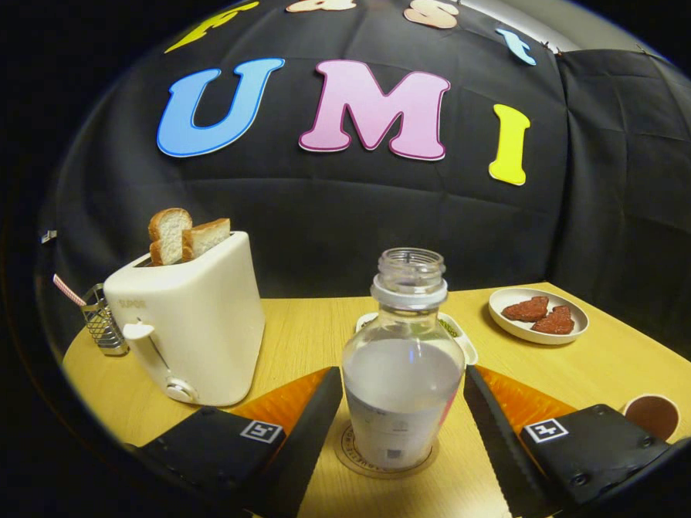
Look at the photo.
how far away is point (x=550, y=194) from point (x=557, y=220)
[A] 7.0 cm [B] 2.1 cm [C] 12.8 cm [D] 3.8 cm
C
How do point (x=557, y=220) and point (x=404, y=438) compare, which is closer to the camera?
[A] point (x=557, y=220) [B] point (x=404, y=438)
B
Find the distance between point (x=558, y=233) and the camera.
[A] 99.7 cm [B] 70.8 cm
B
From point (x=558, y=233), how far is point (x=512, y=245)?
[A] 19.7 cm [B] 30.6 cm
B
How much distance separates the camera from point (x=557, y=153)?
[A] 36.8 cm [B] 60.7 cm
B
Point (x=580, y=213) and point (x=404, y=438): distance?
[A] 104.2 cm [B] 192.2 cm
A
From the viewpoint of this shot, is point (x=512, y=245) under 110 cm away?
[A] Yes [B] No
A
